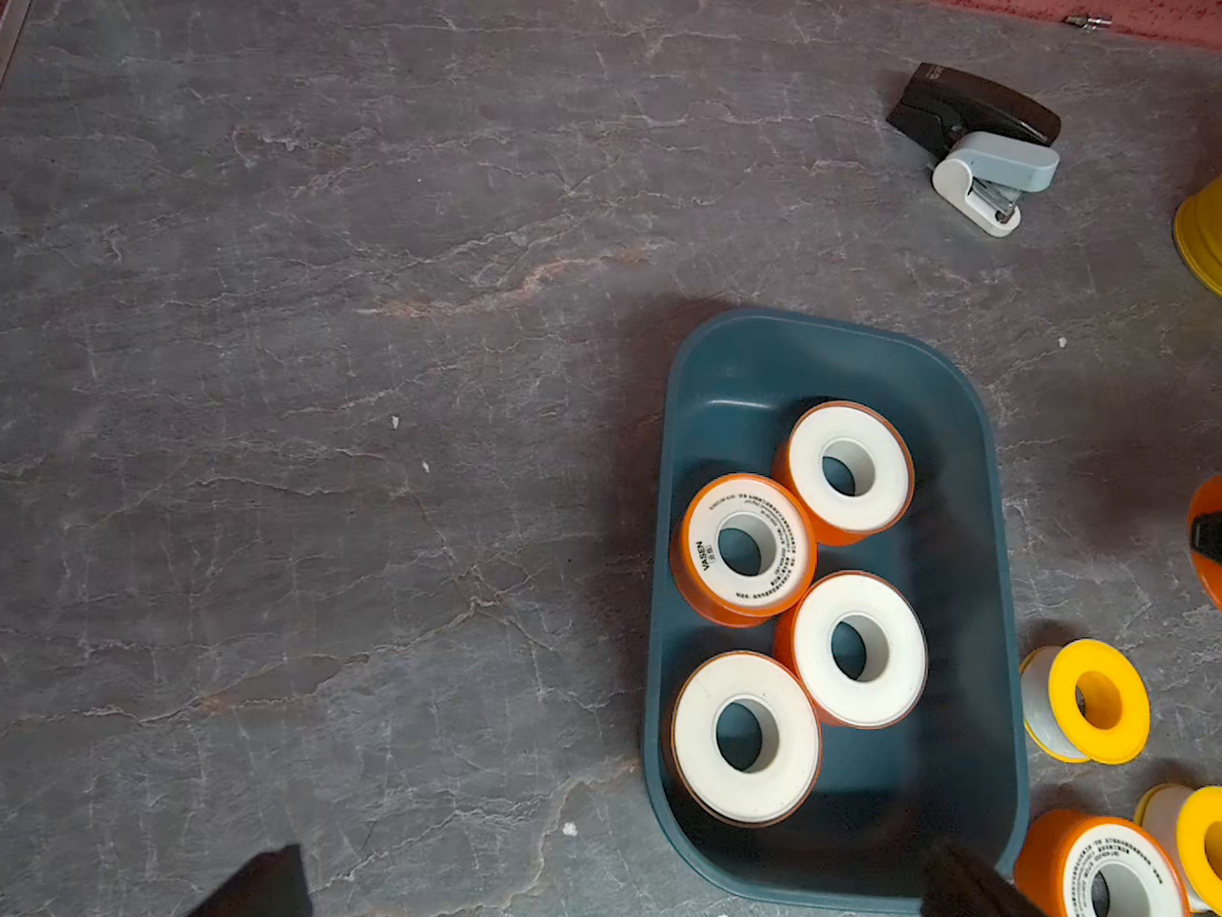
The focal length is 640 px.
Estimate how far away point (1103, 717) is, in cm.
33.9
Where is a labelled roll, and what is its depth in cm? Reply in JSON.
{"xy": [866, 700], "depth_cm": 30.5}
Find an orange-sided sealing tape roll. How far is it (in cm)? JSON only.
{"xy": [1081, 854], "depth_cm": 30.4}
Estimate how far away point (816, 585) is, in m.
0.32
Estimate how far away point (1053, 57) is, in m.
0.51
